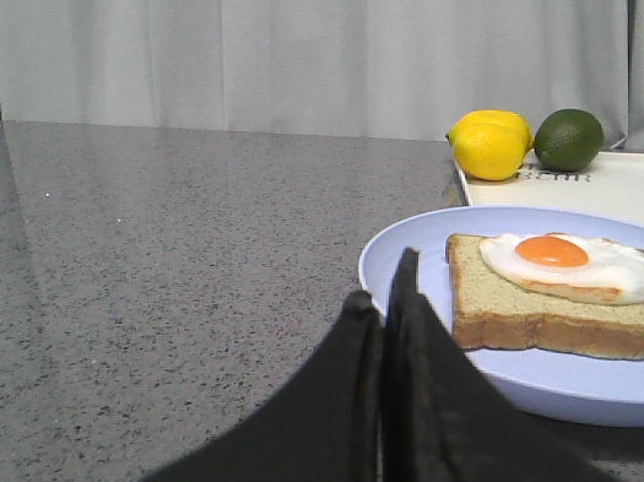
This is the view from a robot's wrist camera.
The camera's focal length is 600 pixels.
Exceeds 3.4 cm in width: the lemon at x=488, y=151? (Y/N) -> Y
At what distance from the camera does the bread at x=497, y=314 appear, in cm? -> Roughly 29.9 cm
how far the bread at x=497, y=314 from the lemon at x=488, y=151
In cm, please. -> Roughly 29.9 cm
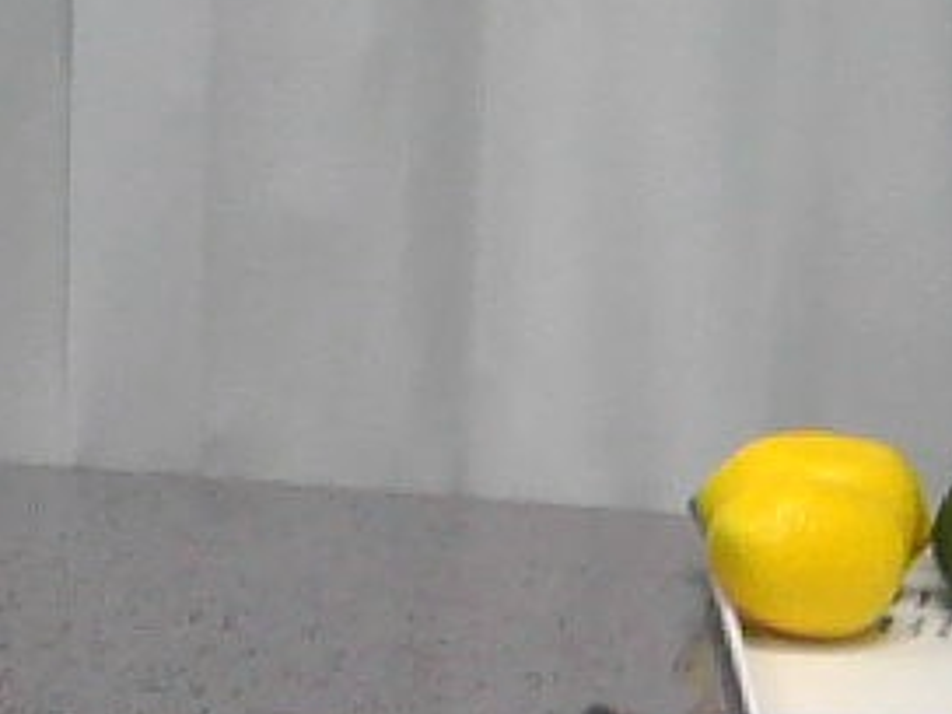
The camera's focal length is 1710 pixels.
At what distance from the camera does the lemon at x=806, y=554 appear, in cm? -> Roughly 58.7 cm
